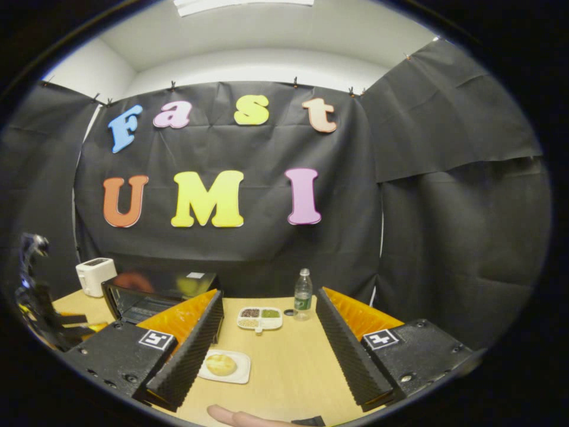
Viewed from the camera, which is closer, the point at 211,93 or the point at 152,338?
the point at 152,338

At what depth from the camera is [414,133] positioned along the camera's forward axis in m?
0.633

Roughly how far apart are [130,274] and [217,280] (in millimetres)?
336

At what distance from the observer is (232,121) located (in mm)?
897

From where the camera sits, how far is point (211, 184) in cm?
84.1

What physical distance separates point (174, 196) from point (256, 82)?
960mm

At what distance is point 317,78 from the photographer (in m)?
1.031

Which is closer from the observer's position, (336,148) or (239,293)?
(239,293)

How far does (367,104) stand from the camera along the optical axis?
3.143ft

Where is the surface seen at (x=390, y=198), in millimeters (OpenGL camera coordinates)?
(540, 85, -850)

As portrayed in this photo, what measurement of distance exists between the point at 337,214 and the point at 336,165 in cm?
29.2

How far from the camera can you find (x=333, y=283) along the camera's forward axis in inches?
34.82

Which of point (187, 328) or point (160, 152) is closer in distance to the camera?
point (187, 328)

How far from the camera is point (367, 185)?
941 mm

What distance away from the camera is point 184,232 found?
78.5cm

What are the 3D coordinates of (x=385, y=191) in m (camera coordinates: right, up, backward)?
(0.533, 0.130, -0.892)

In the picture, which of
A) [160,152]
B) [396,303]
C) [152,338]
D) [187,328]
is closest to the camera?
[152,338]

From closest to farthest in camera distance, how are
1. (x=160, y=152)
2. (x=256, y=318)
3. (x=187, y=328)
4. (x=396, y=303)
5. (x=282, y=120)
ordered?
(x=187, y=328) < (x=256, y=318) < (x=396, y=303) < (x=160, y=152) < (x=282, y=120)

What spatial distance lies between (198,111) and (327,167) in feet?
2.664

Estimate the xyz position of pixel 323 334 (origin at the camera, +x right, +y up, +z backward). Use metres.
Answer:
(0.140, -0.442, -0.488)

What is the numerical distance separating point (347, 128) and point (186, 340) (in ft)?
3.899

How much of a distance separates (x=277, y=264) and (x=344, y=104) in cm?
119.0

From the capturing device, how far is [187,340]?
0.067 m
